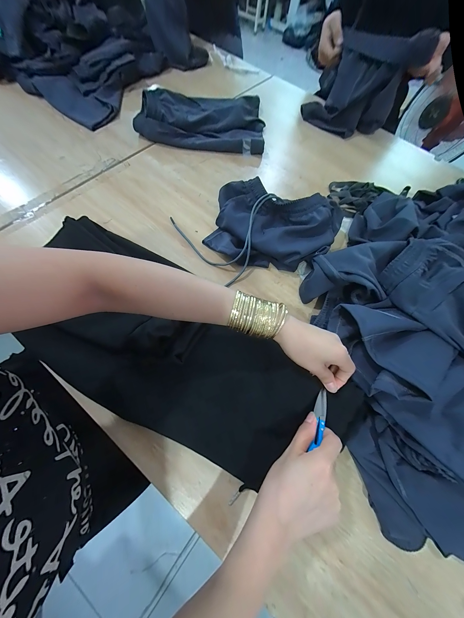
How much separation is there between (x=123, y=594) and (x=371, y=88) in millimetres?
1956

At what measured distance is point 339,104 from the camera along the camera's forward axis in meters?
0.647

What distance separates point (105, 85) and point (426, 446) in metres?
1.166

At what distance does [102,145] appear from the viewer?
1.927ft

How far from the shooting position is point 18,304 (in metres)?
0.163

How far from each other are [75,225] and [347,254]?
549 mm

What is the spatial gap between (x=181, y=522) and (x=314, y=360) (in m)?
1.147

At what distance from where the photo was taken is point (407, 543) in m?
0.274

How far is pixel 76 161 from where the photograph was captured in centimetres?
54.6

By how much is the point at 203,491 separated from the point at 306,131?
37.83 inches

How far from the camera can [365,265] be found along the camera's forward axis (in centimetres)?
35.9

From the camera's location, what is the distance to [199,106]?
0.629 m

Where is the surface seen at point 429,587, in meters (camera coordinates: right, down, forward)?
(0.281, 0.398, 0.286)

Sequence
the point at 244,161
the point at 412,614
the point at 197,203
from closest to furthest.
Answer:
the point at 412,614
the point at 197,203
the point at 244,161

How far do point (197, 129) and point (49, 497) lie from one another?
2.690 ft

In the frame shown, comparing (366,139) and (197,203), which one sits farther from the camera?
(366,139)

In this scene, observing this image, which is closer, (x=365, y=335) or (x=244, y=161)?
(x=365, y=335)

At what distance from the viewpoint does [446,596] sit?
11.15 inches

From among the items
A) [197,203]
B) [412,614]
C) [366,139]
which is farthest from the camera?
[366,139]

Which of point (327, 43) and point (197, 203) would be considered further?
point (327, 43)

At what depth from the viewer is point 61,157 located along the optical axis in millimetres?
539

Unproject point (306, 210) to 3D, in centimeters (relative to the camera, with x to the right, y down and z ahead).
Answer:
(17.0, -22.5, 45.6)

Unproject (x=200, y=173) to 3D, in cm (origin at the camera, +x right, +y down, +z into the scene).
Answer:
(-9.0, -38.3, 56.6)
